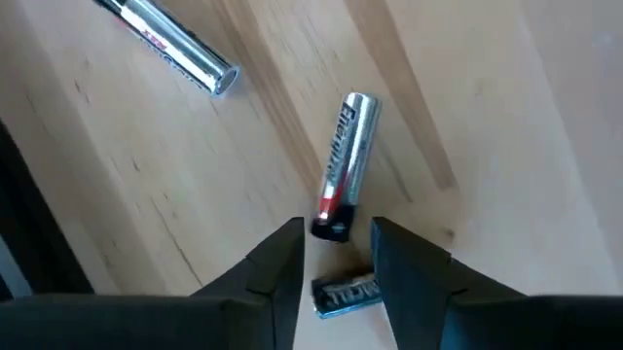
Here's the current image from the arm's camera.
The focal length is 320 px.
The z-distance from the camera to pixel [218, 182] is 4 inches.
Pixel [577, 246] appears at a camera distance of 4 inches.
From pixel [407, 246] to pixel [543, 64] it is 3 inches.
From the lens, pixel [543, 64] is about 4 inches away.
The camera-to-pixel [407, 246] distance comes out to 3 inches.
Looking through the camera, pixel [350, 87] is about 4 inches away.
